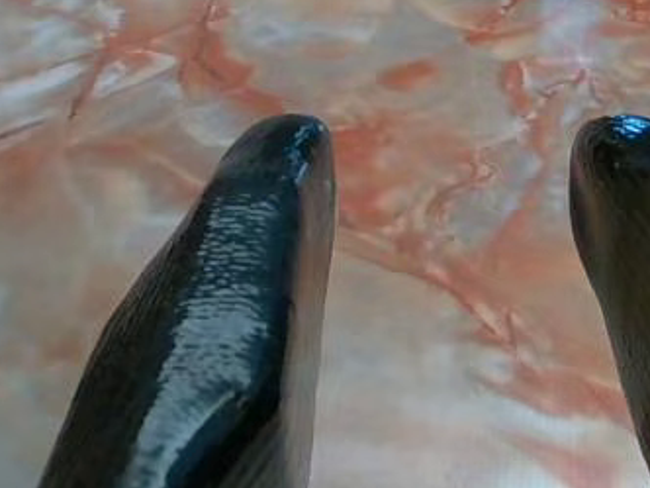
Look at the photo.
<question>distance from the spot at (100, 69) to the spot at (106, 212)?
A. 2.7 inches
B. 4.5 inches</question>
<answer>B. 4.5 inches</answer>
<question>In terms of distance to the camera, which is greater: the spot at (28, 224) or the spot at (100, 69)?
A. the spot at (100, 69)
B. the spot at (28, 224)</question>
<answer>A. the spot at (100, 69)</answer>
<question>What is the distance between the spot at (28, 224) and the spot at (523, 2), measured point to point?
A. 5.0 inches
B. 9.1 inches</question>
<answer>B. 9.1 inches</answer>
